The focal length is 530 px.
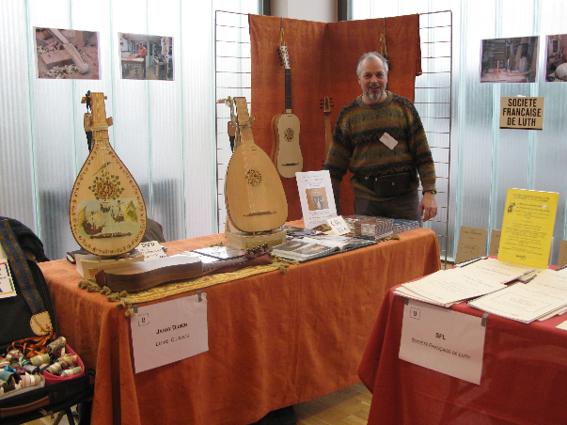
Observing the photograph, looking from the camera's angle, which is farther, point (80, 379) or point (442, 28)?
point (442, 28)

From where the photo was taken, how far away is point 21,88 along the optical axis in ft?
8.82

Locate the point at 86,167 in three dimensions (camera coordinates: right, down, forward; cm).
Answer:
(-55, -13, 148)

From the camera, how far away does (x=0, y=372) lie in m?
1.23

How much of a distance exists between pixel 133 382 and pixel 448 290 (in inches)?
31.9

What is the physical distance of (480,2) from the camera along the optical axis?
310cm

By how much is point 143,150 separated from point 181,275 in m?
1.78

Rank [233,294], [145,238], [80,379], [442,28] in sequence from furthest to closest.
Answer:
1. [442,28]
2. [145,238]
3. [233,294]
4. [80,379]

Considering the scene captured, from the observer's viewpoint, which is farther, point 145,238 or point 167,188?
point 167,188

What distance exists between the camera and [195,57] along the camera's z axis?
325cm

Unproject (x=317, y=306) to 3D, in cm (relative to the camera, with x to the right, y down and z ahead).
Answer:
(12, 32, 182)

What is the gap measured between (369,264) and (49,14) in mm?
2085

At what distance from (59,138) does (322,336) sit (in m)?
1.85

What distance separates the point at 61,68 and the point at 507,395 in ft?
8.38

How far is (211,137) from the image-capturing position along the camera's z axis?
3410 mm

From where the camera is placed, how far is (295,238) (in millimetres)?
2013

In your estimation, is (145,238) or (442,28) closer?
(145,238)

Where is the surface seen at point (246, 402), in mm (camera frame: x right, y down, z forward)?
(-113, 589, 1646)

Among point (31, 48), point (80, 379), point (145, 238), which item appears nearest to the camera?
point (80, 379)

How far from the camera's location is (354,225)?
2135 millimetres

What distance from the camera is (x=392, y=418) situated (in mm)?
1347

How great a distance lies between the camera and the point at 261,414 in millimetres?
1675

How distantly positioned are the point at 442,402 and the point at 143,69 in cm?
248
